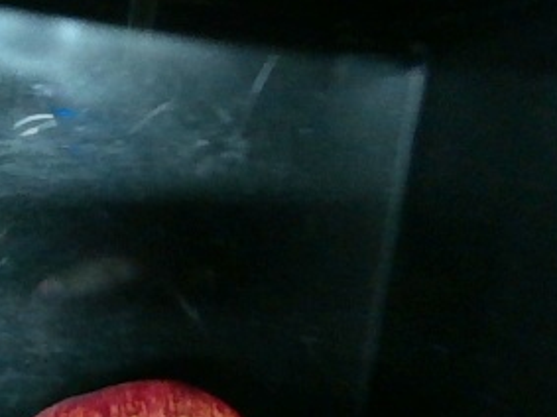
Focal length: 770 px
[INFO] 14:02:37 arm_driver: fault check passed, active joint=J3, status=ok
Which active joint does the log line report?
J3

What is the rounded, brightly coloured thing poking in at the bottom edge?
a red rounded object, possibly a gripper fingertip

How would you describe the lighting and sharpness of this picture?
dark, blurry and grainy

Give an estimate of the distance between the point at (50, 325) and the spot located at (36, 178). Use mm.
40

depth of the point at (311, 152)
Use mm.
210

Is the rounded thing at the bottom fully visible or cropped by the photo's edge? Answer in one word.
Cropped

